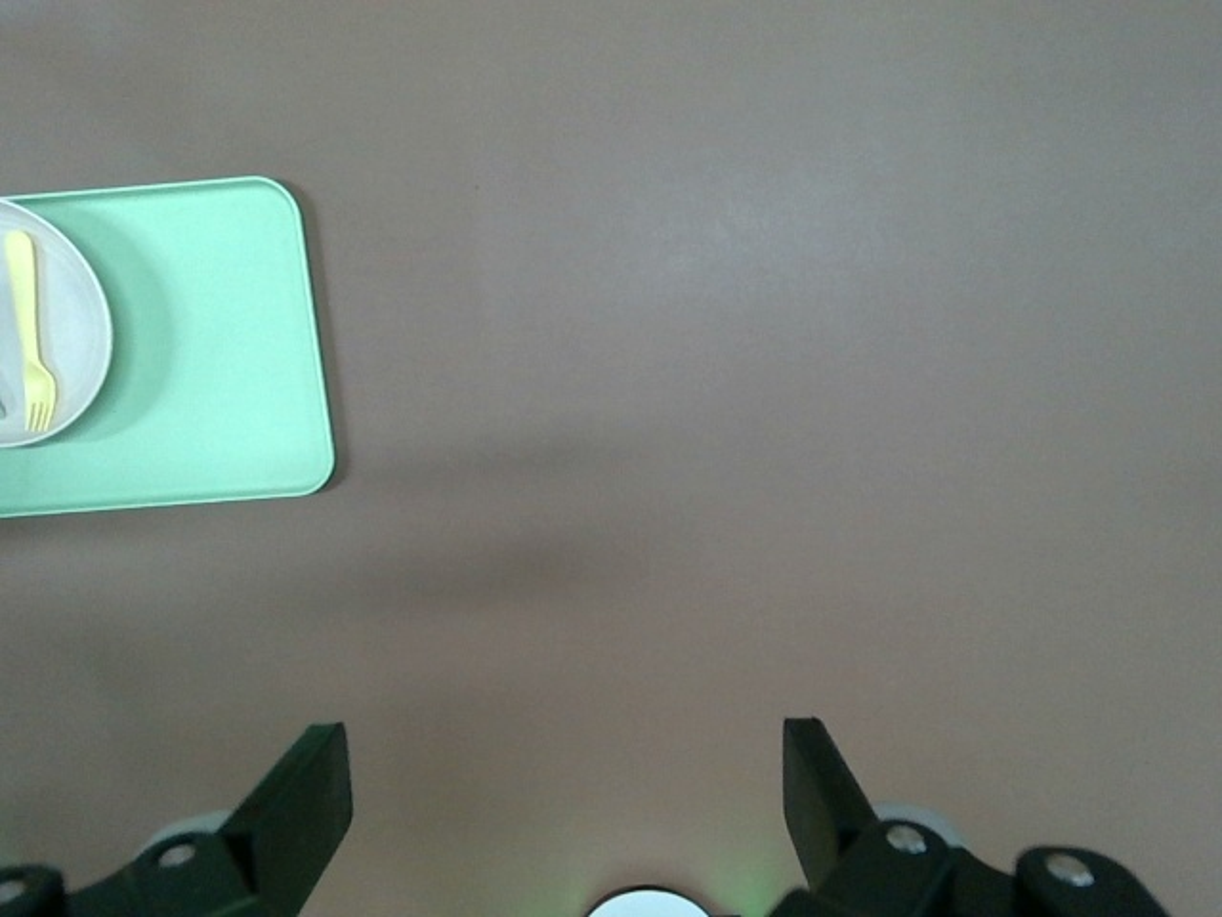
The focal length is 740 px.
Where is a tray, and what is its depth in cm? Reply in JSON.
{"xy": [210, 344], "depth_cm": 62.3}
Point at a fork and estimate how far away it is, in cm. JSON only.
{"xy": [29, 325], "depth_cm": 61.7}
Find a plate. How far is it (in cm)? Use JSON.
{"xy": [65, 344], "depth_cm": 62.1}
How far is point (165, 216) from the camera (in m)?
0.605
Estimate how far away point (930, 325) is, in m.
0.614
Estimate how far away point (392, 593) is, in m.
0.664
